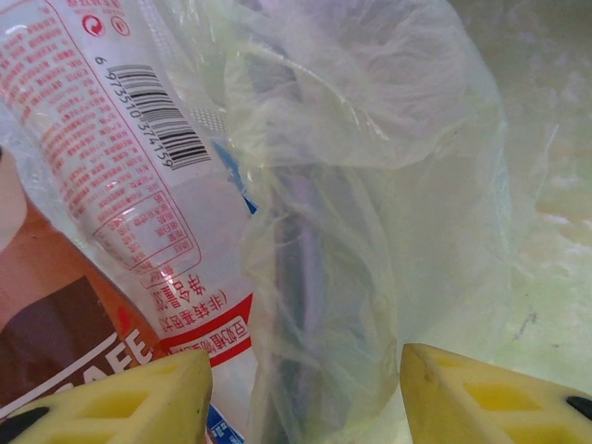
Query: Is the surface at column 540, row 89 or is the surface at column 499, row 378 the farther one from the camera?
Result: surface at column 540, row 89
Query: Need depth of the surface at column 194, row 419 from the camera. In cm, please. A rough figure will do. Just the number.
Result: 8
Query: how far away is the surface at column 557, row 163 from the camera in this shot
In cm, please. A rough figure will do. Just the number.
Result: 28
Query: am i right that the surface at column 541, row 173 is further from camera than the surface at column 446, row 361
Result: Yes
